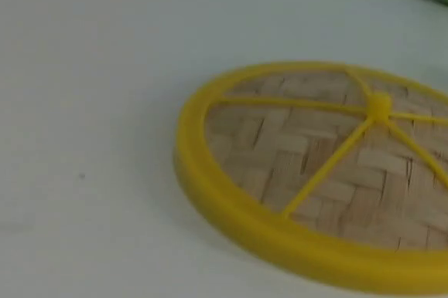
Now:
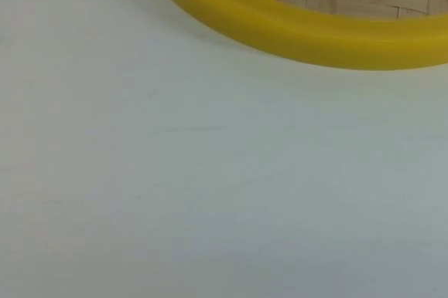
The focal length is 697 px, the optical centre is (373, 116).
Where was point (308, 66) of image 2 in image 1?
[310, 285]
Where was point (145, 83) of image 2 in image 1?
[158, 285]
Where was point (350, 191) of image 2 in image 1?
out of view
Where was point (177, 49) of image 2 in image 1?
[192, 255]
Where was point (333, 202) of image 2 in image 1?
out of view
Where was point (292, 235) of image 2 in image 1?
out of view
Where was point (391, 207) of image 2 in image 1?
out of view
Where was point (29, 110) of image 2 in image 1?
out of view
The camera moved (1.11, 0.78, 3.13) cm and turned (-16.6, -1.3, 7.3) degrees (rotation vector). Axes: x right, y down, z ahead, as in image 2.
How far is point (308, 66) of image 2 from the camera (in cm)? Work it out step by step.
Match in image 1: (310, 285)
Lens distortion: small
Corrected for the turn = (310, 285) rotated by (16.6, 1.3, -7.3) degrees = (336, 86)
Disparity in x = 336 - 308 = 28 px
Pixels from centre = 336 - 373 = -37 px
Depth = (focal length * move right - pixels from centre * move ahead) / disparity = (697 * 1.11 - (-37) * 3.13) / 28 = (773.67 - (-115.81)) / 28 = 889.48 / 28 = 31.8 cm
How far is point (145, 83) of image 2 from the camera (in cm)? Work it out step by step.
Match in image 1: (158, 285)
Lens distortion: small
Corrected for the turn = (158, 285) rotated by (16.6, 1.3, -7.3) degrees = (191, 104)
Disparity in x = 191 - 145 = 46 px
Pixels from centre = 191 - 373 = -182 px
Depth = (focal length * move right - pixels from centre * move ahead) / disparity = (697 * 1.11 - (-182) * 3.13) / 46 = (773.67 - (-569.66)) / 46 = 1343.33 / 46 = 29.2 cm
